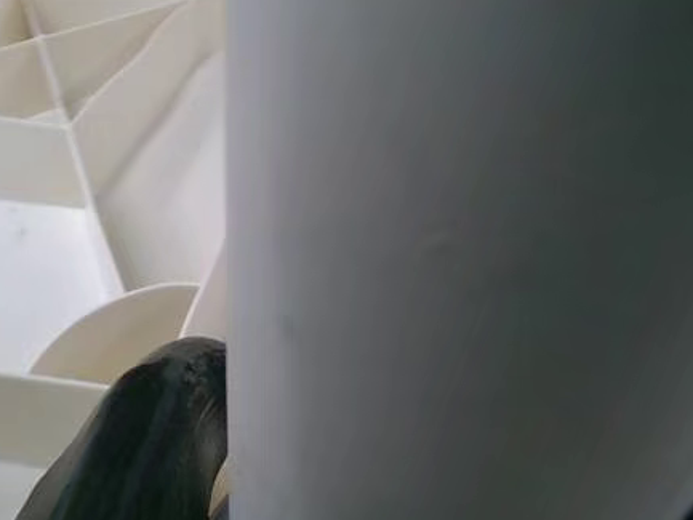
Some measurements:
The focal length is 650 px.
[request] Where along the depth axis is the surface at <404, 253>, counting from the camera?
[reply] Approximately 47 mm.
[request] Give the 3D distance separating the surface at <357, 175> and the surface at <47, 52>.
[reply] ~277 mm
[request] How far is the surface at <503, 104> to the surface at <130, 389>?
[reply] ~50 mm
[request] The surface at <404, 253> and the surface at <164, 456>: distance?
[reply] It comes to 33 mm.
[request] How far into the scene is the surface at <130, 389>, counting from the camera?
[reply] About 69 mm from the camera.
